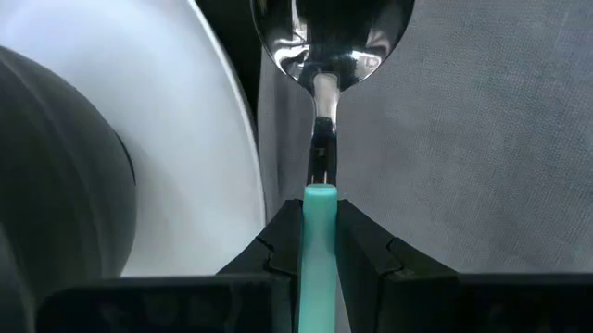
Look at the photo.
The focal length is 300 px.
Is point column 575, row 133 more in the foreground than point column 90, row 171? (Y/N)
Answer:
Y.
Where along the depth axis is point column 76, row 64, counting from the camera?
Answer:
About 0.159m.
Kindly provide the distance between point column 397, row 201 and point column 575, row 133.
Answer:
About 0.059m.
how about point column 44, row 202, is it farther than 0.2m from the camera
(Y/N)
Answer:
N.
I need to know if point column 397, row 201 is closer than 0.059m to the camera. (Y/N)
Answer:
N.
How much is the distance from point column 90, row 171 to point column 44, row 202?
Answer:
About 0.022m.
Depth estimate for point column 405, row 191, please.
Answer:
About 0.119m.
